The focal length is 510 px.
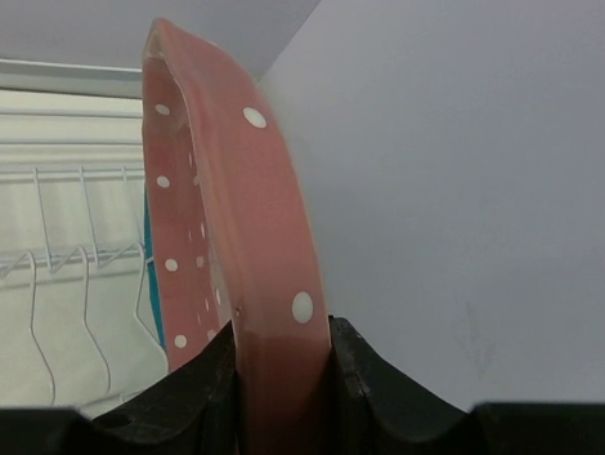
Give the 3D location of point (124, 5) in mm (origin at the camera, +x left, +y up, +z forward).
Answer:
(127, 158, 366)

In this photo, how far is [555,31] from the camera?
0.262 meters

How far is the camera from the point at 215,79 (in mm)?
131

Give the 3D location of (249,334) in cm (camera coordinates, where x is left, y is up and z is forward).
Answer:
(1.1, -2.3, 10.7)

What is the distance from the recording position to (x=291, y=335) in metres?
0.109

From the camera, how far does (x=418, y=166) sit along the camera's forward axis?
1.130 ft

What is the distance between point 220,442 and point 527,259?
0.243 meters

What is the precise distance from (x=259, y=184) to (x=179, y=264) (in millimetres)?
136

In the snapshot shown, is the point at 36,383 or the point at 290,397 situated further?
the point at 36,383

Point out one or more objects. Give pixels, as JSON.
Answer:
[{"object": "rack wires", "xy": [12, 272]}, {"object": "blue plate", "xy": [148, 258]}]

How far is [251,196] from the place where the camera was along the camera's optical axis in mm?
116

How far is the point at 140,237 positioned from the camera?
1.241ft

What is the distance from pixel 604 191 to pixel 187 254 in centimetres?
20.3

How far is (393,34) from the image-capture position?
35.5 cm

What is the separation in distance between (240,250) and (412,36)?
10.96 inches

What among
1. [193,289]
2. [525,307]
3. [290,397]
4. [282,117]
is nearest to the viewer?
[290,397]

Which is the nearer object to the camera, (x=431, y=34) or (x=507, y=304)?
(x=507, y=304)

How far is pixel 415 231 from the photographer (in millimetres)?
352
